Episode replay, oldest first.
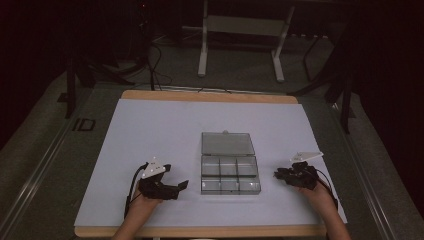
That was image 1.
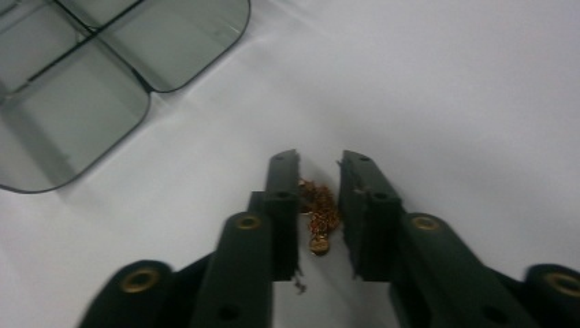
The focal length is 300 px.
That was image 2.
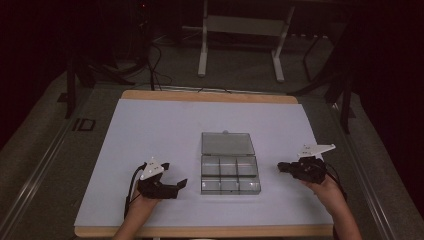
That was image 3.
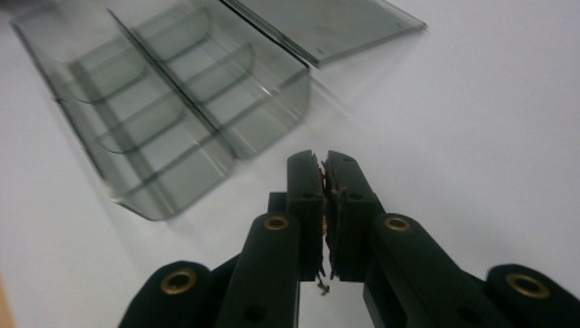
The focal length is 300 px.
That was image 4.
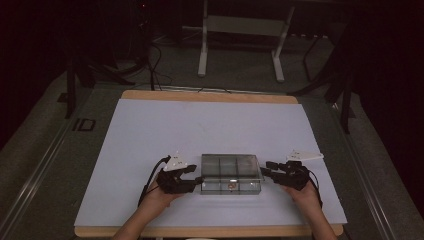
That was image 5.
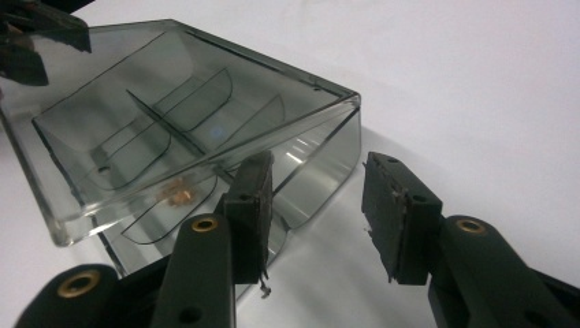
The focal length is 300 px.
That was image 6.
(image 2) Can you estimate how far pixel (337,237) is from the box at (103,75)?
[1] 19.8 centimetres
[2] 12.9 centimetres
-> [2]
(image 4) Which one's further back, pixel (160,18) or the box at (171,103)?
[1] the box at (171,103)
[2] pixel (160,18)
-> [2]
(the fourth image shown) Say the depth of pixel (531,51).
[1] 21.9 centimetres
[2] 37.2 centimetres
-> [1]
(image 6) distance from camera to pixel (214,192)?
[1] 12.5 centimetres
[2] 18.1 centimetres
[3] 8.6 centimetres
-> [2]
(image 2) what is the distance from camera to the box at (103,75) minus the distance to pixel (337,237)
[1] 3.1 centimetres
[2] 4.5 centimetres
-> [1]
